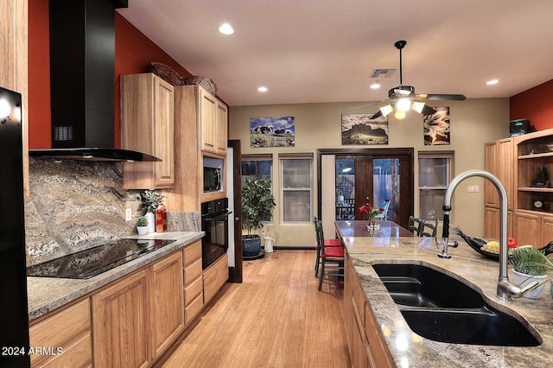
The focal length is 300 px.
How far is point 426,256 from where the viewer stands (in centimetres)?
192

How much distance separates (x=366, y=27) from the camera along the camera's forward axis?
2.89 m

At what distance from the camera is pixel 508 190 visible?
4988 millimetres

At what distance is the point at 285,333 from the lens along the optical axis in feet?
9.28

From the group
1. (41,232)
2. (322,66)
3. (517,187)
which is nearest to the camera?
(41,232)

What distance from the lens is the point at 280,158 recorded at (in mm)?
6078

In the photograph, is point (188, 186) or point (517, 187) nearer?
point (188, 186)

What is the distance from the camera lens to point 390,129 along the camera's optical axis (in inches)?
228

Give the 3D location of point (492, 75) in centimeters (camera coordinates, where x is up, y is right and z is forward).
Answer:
(160, 319, 436)

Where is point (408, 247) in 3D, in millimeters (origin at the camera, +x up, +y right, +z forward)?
(-472, 980, 2197)

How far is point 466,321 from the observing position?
1.24 m

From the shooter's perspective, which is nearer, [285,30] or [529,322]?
[529,322]

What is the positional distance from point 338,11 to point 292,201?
4.07 meters

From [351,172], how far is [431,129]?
172cm

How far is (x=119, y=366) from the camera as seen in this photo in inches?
70.1

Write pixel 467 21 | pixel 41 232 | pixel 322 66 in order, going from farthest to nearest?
1. pixel 322 66
2. pixel 467 21
3. pixel 41 232

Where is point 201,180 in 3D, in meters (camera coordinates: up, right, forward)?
(0.04, -0.78, 3.09)

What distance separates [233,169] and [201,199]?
1108 mm

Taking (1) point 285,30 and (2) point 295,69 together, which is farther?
(2) point 295,69

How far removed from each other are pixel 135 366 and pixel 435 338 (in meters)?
1.83

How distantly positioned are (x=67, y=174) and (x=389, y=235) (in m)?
2.87

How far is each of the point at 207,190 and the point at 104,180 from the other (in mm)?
1048

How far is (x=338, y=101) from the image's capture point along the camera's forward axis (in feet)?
19.0
